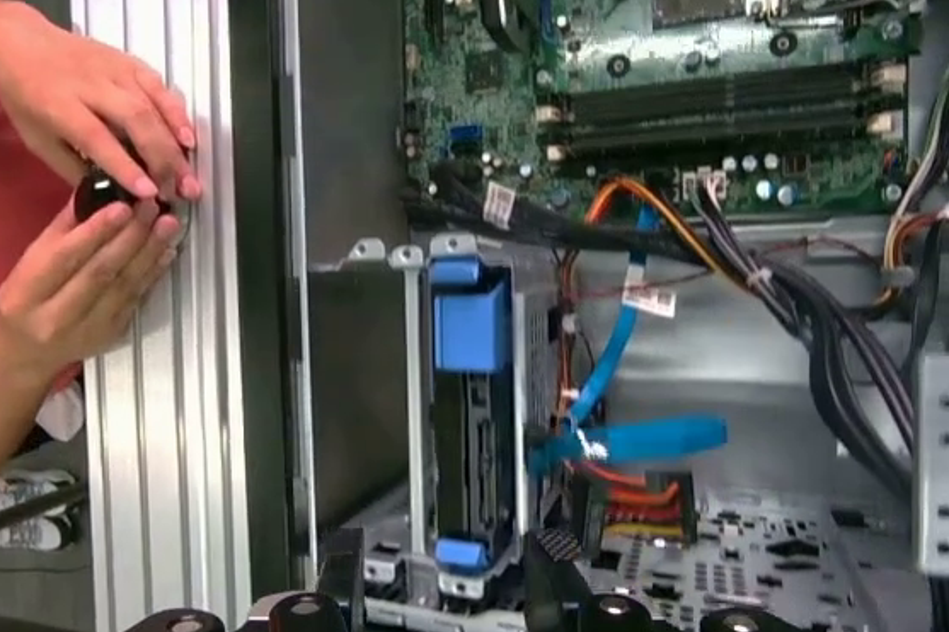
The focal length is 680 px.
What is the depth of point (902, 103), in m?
0.287
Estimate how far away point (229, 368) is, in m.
0.482
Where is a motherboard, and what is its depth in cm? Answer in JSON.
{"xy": [663, 33], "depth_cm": 34.0}
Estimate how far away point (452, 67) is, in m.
0.385
